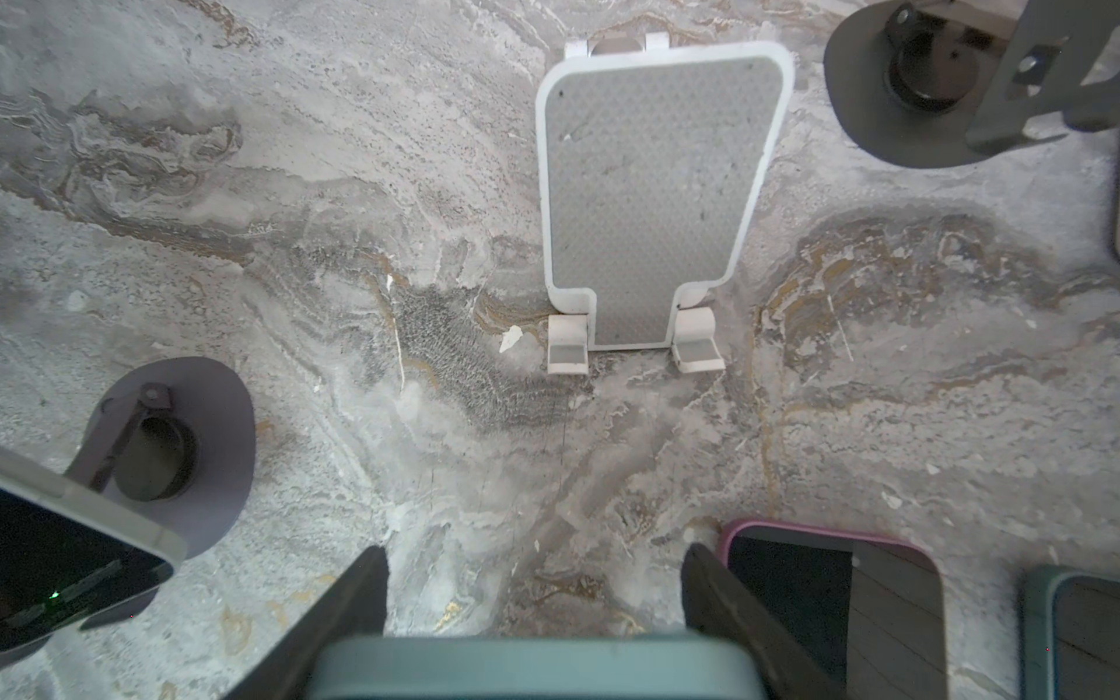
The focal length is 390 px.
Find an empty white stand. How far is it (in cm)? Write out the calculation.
Location: (655, 194)
Opposite edges: (540, 205), (756, 201)
Apparent size = √((756 − 540)² + (205 − 201)²) = 216 px
Physical size ≈ 6.5 cm
Depth = focal length × physical size ÷ apparent size = 390 × 6.5 ÷ 216 = 11.7 cm
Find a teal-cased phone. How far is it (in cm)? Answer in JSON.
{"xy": [532, 667], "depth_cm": 5.6}
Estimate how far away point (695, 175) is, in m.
0.114
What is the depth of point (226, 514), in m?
0.166
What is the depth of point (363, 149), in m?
0.196
